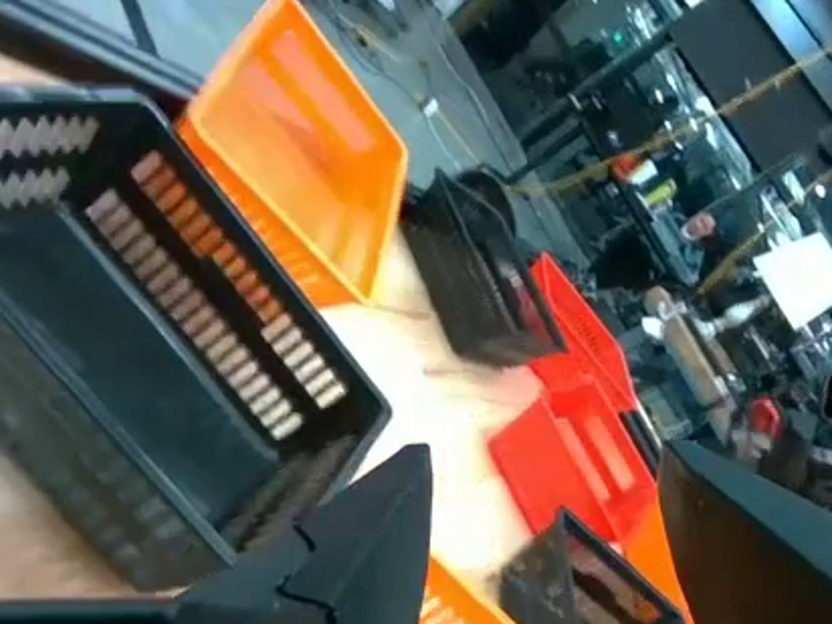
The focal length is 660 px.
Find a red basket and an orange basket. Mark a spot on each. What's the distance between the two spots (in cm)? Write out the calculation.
Red basket: at (566, 455), depth ≈ 42.5 cm
Orange basket: at (287, 132), depth ≈ 39.3 cm
Gap in the image plane ≈ 26.3 cm
Depth gap = 42.5 - 39.3 = 3.2 cm
Straight-line distance = sqrt(gap in the image plane^2 + depth gap^2) = sqrt(26.3^2 + 3.2^2) = 26.5 cm
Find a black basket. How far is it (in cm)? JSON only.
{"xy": [49, 257], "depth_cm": 23.7}
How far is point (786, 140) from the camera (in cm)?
363.6
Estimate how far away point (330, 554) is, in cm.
6.8
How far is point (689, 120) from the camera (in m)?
3.583
